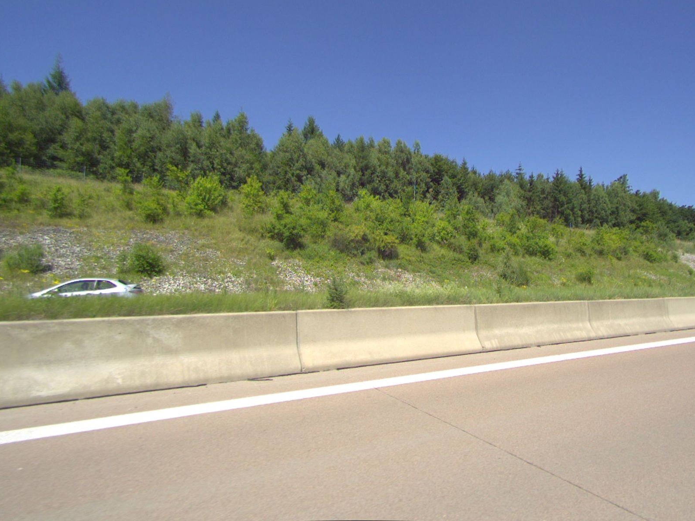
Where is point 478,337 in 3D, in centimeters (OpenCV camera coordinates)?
(240, 135, 770)

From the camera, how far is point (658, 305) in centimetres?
1110

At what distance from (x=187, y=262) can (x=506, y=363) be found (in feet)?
90.2

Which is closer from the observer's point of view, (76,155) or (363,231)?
(363,231)

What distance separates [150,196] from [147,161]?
61.8 ft

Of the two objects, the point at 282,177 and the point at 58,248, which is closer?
the point at 58,248

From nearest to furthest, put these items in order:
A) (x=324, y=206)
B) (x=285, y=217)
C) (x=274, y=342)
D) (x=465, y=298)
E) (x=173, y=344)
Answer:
(x=173, y=344) → (x=274, y=342) → (x=465, y=298) → (x=285, y=217) → (x=324, y=206)

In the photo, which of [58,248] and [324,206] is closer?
[58,248]

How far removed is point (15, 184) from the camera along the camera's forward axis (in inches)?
1302

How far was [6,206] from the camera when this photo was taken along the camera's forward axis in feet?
101

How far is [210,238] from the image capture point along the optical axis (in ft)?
114

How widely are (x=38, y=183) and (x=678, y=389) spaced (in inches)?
1708

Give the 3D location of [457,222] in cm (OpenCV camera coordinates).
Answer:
(1395, -457, 5381)

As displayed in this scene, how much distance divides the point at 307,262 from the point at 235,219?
9.24m

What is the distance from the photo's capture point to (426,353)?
7019 mm

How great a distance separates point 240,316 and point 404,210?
50.2 meters

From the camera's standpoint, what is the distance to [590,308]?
964 centimetres

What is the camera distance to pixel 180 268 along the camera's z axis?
96.3 feet

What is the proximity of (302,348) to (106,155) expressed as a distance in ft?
177

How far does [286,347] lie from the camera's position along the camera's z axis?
6.02 meters

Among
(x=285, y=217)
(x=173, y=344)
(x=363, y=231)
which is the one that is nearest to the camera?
(x=173, y=344)

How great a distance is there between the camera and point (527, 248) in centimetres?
5233

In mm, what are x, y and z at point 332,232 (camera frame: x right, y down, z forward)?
(-1317, -2362, 37900)
